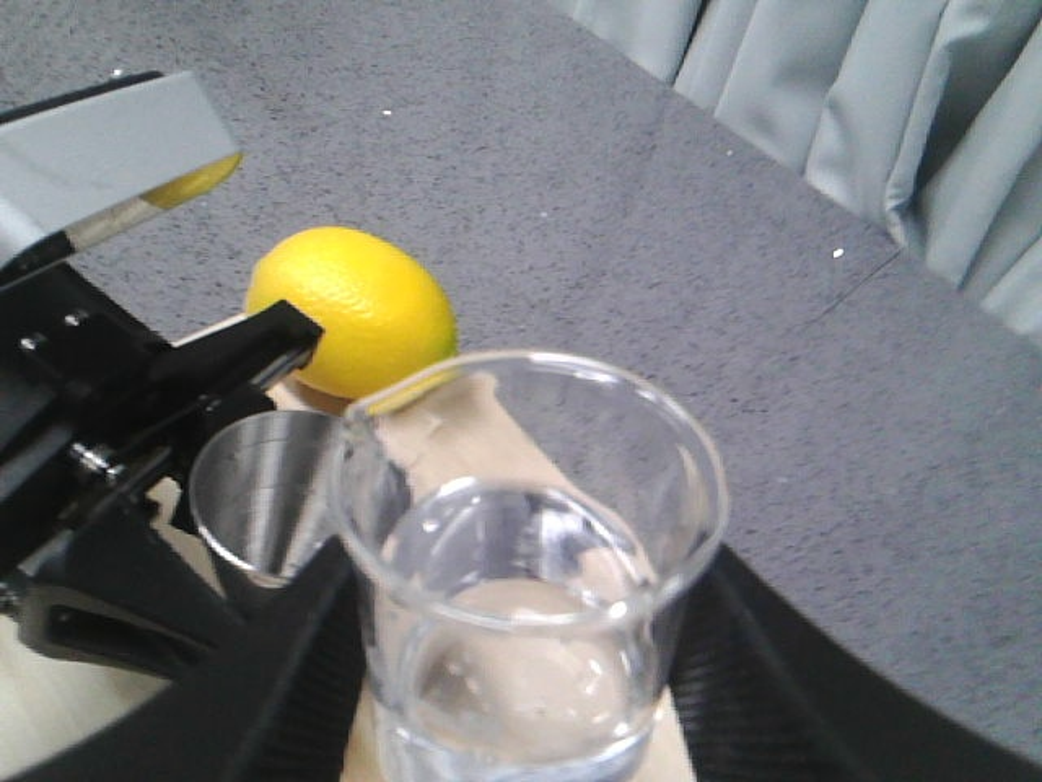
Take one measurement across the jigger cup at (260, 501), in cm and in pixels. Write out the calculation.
Actual size ≈ 3.9 cm
Endpoints: (257, 589), (265, 414)
Size in pixels = √((265 - 257)² + (589 - 414)²) = 175 px
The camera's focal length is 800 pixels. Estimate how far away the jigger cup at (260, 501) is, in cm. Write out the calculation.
Distance = focal length · actual size / size in pixels = 800 · 3.9 / 175 = 17.8 cm
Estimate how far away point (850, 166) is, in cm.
53.7
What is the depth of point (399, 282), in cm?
29.6
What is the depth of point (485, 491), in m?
0.13
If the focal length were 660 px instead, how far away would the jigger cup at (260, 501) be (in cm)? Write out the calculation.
Distance = focal length · actual size / size in pixels = 660 · 3.9 / 175 = 14.7 cm
